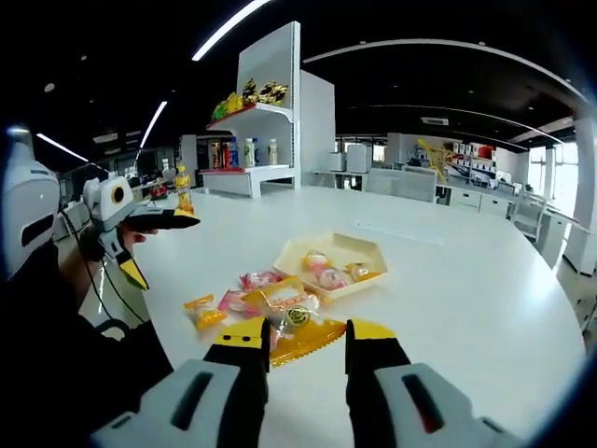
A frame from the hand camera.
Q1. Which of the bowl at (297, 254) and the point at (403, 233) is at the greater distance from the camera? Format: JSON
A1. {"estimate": "point at (403, 233)"}

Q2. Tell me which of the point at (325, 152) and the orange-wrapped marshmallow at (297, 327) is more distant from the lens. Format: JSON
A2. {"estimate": "point at (325, 152)"}

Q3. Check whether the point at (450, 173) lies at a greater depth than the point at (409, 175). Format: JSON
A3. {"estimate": true}

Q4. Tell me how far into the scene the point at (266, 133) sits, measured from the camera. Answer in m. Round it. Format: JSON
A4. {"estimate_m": 1.24}

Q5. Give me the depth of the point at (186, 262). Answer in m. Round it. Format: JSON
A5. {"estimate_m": 0.39}

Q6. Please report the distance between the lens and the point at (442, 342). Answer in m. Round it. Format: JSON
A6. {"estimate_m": 0.18}

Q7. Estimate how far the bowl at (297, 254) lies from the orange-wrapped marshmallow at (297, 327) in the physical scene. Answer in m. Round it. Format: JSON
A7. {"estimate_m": 0.31}

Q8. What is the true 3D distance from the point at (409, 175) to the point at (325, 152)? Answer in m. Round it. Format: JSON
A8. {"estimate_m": 2.40}

